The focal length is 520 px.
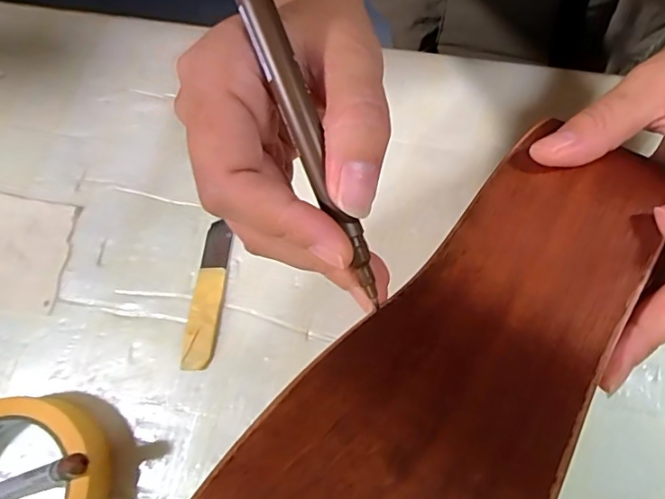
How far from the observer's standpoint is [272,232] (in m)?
0.16

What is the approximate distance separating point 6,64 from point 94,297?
0.21 meters

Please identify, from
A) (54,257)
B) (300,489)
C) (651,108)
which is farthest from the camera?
(54,257)

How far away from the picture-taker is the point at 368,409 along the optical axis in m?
0.14

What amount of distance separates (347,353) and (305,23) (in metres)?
0.10

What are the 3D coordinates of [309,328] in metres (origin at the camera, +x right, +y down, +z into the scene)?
(-0.011, 0.050, 0.341)

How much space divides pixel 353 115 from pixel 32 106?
1.190 ft

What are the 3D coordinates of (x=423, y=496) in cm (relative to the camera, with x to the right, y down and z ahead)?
(2.2, 5.6, 11.9)

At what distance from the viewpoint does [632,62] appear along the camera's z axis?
47.2 cm

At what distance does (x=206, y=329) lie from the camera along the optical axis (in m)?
0.35

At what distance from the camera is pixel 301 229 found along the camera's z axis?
0.15m

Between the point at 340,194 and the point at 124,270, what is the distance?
0.865 feet

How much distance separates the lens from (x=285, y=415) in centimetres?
13.4

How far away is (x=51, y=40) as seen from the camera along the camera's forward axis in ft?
1.44

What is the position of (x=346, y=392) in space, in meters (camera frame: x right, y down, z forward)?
(0.005, 0.037, 0.139)

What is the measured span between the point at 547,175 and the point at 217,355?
241 millimetres

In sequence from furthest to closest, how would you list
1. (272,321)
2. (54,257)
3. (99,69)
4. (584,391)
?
1. (99,69)
2. (54,257)
3. (272,321)
4. (584,391)

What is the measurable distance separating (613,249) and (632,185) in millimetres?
26

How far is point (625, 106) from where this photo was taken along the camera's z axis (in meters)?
0.17

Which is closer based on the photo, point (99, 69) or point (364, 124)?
point (364, 124)

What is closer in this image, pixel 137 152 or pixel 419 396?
pixel 419 396

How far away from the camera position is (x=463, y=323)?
6.54 inches
